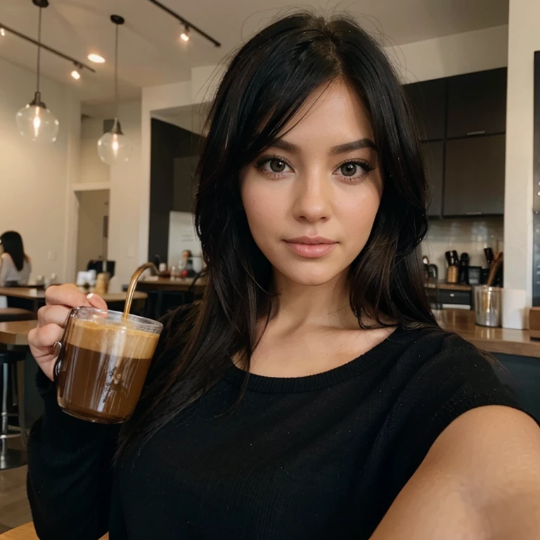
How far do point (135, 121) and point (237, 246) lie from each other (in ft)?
19.9

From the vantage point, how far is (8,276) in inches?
187

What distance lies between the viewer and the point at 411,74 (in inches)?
163

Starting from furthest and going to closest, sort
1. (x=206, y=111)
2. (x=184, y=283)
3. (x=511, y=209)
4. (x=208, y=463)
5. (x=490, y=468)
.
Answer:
(x=184, y=283), (x=511, y=209), (x=206, y=111), (x=208, y=463), (x=490, y=468)

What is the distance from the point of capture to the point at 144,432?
729mm

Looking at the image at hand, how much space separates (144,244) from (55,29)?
2.37m

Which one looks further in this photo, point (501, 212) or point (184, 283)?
point (184, 283)

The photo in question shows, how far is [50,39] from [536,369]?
4.93 m

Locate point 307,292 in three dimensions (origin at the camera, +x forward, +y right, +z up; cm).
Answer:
(91, 7, -4)

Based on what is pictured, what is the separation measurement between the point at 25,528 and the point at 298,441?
711 mm

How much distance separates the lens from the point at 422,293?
86cm

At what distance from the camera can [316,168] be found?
719 mm

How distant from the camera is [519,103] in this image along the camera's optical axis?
275 cm

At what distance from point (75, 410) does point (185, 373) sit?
0.18 m

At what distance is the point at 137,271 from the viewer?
818mm

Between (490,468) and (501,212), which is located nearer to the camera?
(490,468)

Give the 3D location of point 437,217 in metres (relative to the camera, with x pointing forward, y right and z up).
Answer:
(4.09, 1.44, 0.45)

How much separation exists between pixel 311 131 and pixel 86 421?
637mm

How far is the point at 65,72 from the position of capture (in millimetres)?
5520

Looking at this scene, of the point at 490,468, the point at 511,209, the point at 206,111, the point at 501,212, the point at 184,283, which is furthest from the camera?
the point at 184,283

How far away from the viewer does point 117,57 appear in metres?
4.86

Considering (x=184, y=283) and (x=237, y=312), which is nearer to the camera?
(x=237, y=312)

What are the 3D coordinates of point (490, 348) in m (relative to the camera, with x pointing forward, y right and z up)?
(1.70, 0.79, -0.28)
